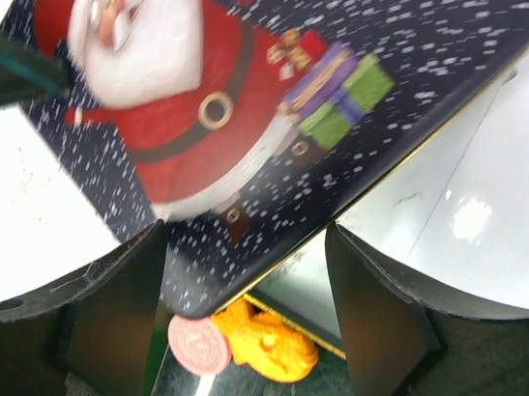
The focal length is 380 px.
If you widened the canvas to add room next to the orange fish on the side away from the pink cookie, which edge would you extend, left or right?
right

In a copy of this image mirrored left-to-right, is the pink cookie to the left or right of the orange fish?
right

